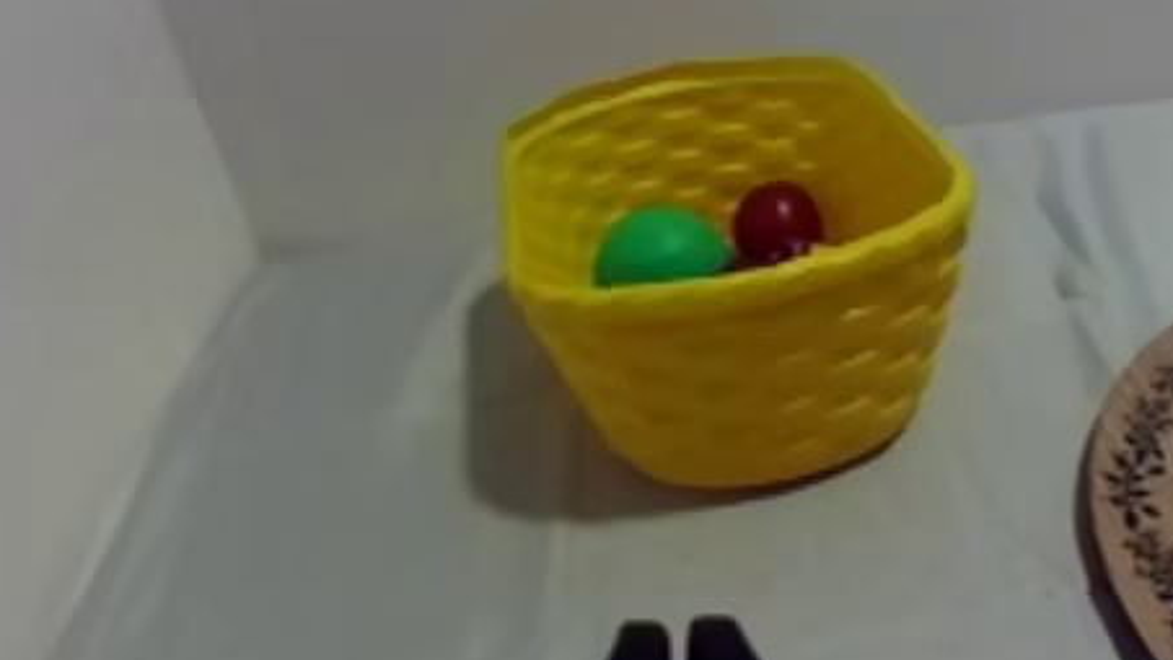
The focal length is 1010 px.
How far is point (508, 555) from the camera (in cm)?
43.1
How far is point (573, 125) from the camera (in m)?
0.525
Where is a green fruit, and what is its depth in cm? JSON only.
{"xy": [659, 252], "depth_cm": 47.5}
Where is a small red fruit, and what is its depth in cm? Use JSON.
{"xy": [780, 221], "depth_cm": 52.7}
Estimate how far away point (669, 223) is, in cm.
48.6
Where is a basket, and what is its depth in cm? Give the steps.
Pixel: (741, 358)
Endpoints: (506, 284), (962, 264)
Apparent span = √((962 − 506)² + (284 − 264)²) = 456 px
True span ≈ 17.9 cm
Distance from the camera = focal length × true span / apparent span = 1010 × 17.9 / 456 = 39.6 cm
